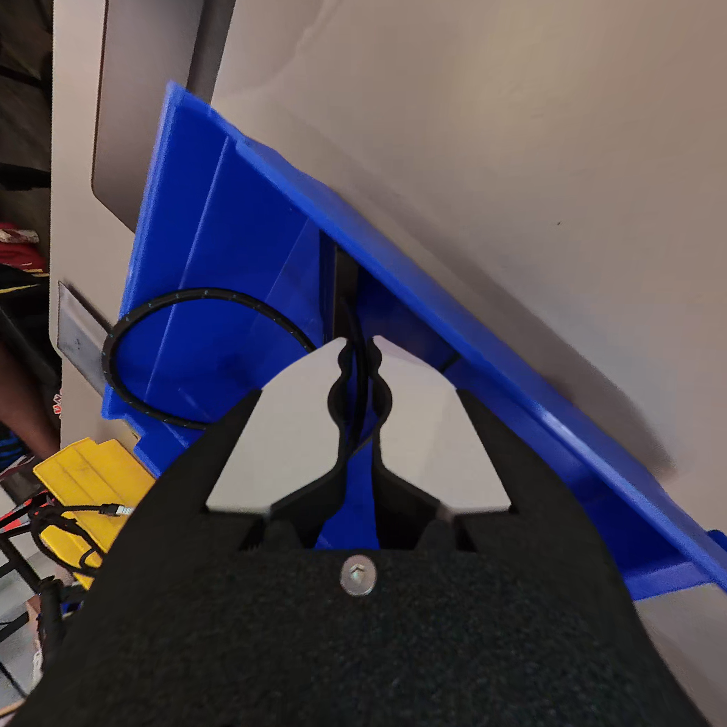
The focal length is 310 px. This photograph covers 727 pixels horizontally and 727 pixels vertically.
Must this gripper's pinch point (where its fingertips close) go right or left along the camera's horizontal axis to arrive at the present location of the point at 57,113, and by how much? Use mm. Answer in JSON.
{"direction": "left", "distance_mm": 287}

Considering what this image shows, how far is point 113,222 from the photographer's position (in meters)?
0.303

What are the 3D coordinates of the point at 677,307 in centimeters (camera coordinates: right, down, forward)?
(15.2, -2.7, 14.8)

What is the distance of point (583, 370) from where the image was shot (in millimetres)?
173

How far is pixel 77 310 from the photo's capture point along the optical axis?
0.370m

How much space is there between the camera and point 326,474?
0.226ft

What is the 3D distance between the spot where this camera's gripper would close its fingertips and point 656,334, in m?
0.150

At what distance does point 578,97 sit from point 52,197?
0.480 m

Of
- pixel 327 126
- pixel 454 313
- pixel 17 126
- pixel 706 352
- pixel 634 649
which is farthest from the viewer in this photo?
pixel 17 126

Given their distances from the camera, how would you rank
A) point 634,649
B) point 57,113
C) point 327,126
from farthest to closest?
point 57,113
point 327,126
point 634,649

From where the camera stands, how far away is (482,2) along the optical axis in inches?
5.65

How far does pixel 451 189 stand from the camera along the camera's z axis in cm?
17.3

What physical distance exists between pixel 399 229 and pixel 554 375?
12.8cm

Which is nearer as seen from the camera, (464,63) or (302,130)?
(464,63)

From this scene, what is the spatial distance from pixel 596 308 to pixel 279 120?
226 millimetres

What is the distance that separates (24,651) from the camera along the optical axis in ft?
8.629

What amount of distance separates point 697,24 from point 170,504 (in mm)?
242

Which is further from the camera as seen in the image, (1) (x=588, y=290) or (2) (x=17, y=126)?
(2) (x=17, y=126)

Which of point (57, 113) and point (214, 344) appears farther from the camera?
point (57, 113)

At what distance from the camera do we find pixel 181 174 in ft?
0.433

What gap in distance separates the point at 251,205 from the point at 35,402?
878 mm

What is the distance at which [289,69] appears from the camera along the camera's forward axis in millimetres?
189

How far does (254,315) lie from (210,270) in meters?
0.072

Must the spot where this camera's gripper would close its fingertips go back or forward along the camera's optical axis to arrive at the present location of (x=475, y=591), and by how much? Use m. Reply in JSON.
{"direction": "back", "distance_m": 0.096}

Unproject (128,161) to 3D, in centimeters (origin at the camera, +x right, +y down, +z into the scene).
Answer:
(-20.7, -17.8, 26.9)

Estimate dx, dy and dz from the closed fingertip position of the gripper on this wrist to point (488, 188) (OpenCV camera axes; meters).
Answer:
(0.069, -0.085, 0.022)

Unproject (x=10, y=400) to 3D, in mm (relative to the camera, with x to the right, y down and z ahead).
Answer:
(-766, 79, 662)
